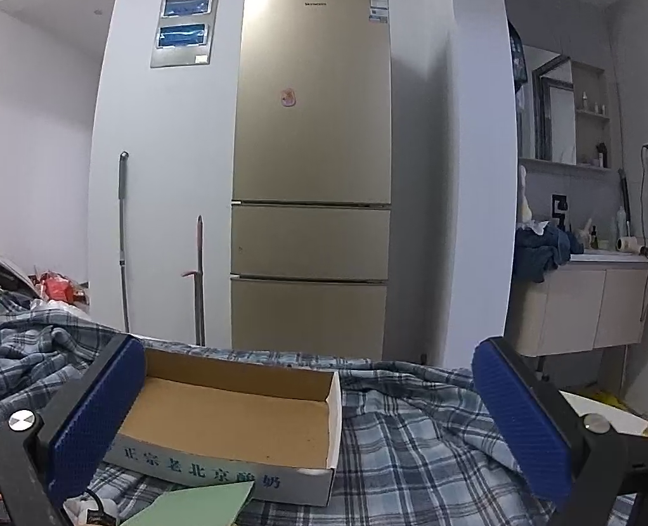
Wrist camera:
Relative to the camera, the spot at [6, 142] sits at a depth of 2.19 m.
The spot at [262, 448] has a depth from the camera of 0.33 m.
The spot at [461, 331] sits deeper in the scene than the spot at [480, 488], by 1.11 m.
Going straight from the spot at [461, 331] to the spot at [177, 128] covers 1.54 m.
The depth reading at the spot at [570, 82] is 1.59 m.
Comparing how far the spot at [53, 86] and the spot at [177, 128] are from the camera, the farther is the spot at [53, 86].
